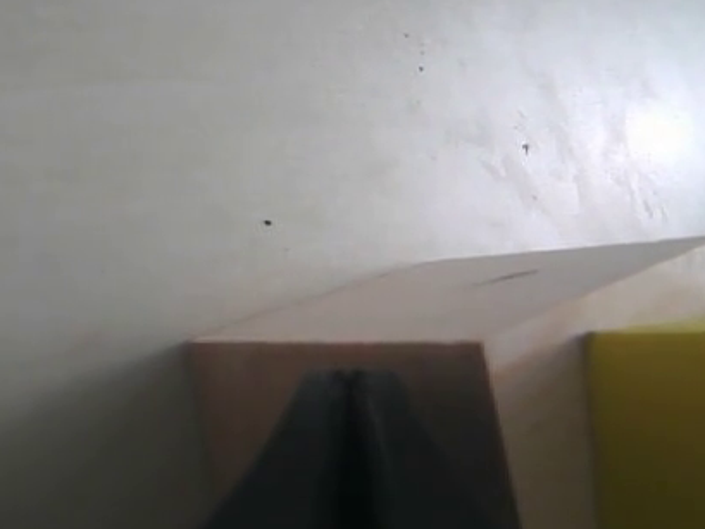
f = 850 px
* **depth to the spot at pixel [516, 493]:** 11.2 centimetres
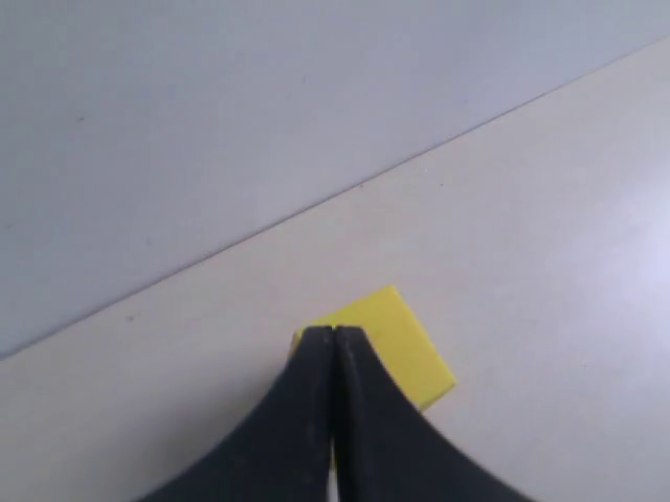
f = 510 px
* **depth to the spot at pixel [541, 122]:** 45.6 centimetres
